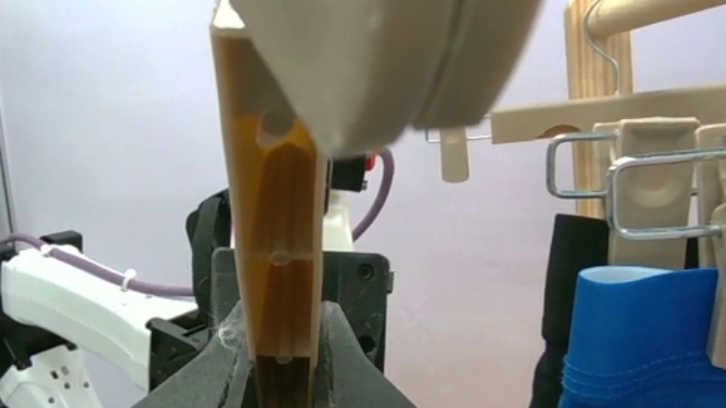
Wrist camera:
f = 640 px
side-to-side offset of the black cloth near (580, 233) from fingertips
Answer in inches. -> 3.2in right
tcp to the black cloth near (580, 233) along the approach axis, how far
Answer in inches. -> 1.4in
